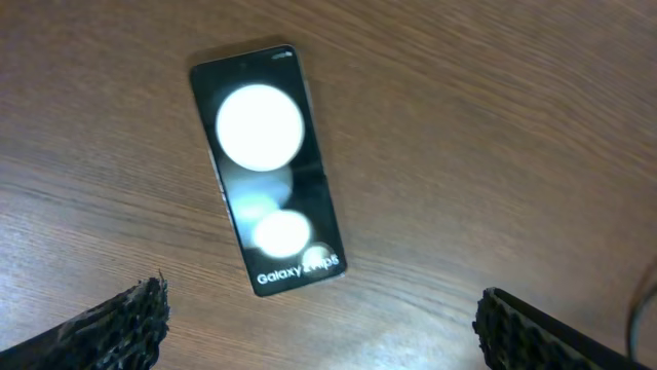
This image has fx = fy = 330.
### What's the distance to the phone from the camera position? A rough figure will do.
216 millimeters

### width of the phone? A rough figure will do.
71 millimeters

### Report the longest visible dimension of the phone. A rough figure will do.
163 millimeters

